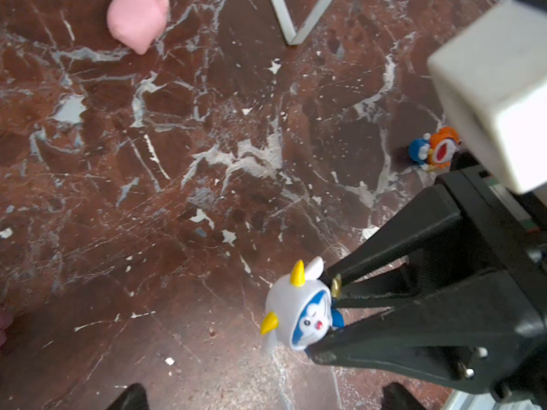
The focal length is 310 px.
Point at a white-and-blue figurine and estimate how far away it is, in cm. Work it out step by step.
Location: (302, 316)
Endpoints: (265, 317), (330, 295)
Apparent size = sqrt((330 - 265)^2 + (317 - 295)^2) = 69 px
Real size ≈ 2.8 cm
Depth = focal length * real size / apparent size = 310 * 2.8 / 69 = 12.6 cm
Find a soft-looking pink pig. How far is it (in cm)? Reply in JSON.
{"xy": [139, 7], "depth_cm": 19.9}
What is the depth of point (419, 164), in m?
0.312
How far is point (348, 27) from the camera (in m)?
0.309
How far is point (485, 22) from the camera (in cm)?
7.3
